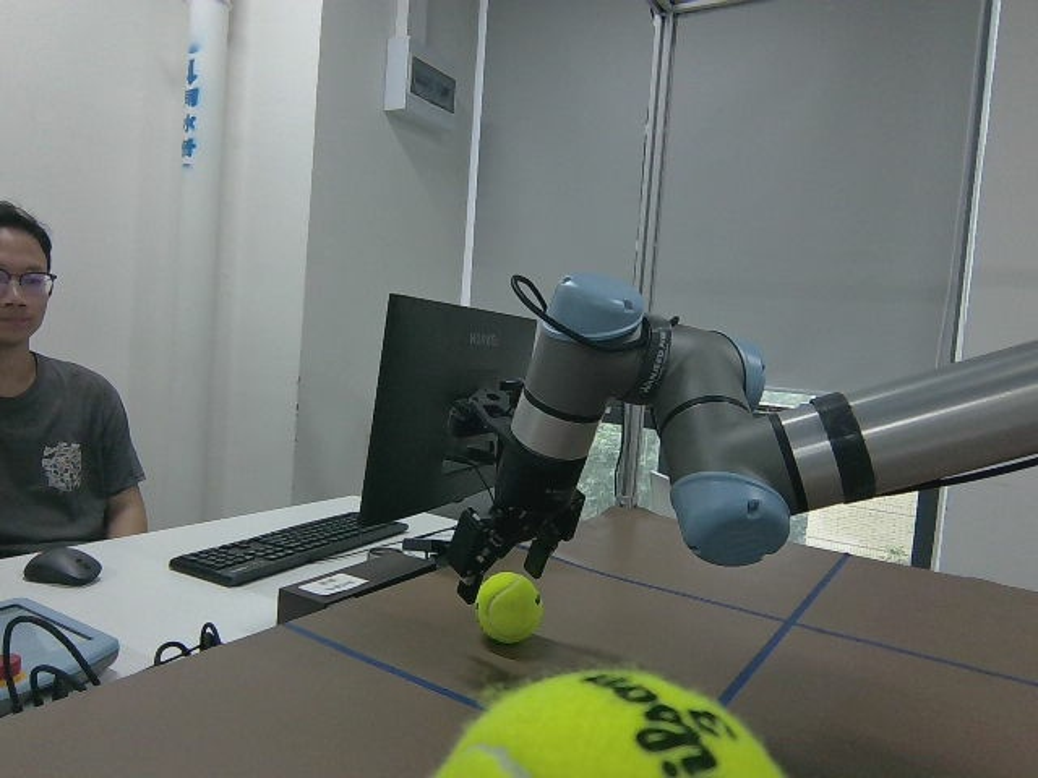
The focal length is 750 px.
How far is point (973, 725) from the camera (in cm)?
64.8
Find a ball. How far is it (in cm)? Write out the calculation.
Position in the image: (510, 608)
Edge pixels: (509, 572), (509, 642)
Size in the image = 642 − 572 = 70 px
Physical size ≈ 6.6 cm
Depth = focal length × physical size ÷ size in the image = 750 × 6.6 ÷ 70 = 70.7 cm
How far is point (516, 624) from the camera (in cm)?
72.7
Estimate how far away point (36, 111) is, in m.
2.127
